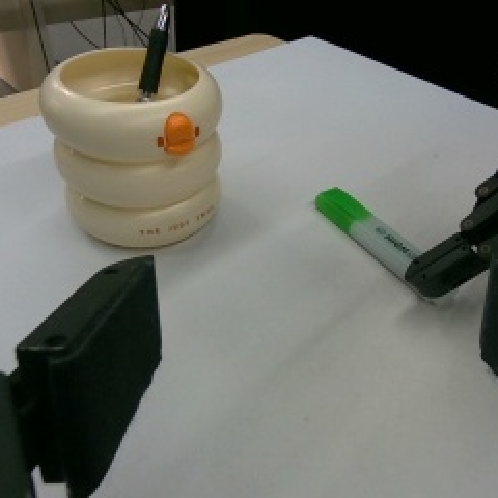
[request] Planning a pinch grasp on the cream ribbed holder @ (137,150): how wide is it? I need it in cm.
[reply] 9.5 cm.
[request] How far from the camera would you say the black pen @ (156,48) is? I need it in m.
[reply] 0.263 m.
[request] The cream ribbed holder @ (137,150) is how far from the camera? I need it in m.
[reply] 0.238 m.
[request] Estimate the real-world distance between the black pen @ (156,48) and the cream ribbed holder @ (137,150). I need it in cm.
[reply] 7.0 cm.
